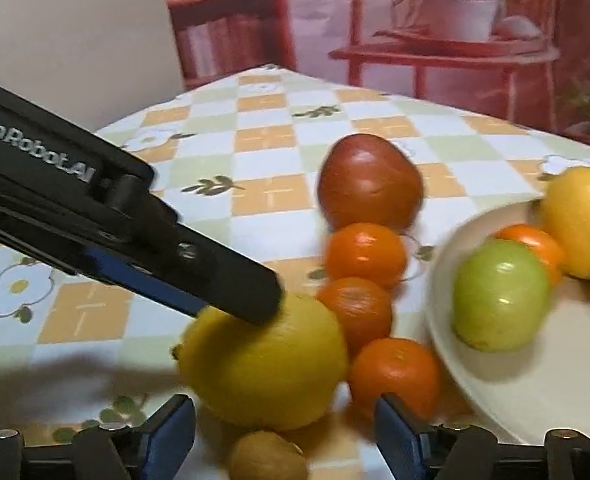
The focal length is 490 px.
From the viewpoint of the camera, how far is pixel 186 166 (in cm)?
41.5

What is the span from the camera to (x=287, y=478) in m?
0.15

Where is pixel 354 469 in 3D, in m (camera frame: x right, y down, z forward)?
(0.023, 0.086, 0.173)

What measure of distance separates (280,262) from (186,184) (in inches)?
5.45

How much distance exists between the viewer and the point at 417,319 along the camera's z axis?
23.6 centimetres

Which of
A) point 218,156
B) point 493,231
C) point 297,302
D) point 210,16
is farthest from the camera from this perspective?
point 210,16

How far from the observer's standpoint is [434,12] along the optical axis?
819 millimetres

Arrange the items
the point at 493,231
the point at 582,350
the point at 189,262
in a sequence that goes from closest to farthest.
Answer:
the point at 189,262
the point at 582,350
the point at 493,231

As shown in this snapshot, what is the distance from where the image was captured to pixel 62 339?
24.9 centimetres

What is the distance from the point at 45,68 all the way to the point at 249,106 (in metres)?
0.92

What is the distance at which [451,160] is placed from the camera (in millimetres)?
381

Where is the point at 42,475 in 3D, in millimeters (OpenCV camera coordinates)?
(-47, 43, 76)

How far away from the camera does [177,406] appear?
117mm

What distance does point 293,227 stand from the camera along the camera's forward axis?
1.047 ft

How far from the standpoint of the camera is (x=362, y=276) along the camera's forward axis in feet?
0.80

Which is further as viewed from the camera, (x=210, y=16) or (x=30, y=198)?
(x=210, y=16)

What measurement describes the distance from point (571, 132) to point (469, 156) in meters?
0.73

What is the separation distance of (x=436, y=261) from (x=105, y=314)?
0.592ft

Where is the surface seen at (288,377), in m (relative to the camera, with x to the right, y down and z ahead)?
(-0.002, 0.046, 0.162)

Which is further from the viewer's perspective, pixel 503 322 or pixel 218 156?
pixel 218 156

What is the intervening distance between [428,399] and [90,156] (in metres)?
0.14

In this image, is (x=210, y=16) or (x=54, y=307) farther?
(x=210, y=16)

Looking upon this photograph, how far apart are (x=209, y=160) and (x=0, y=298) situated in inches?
8.22
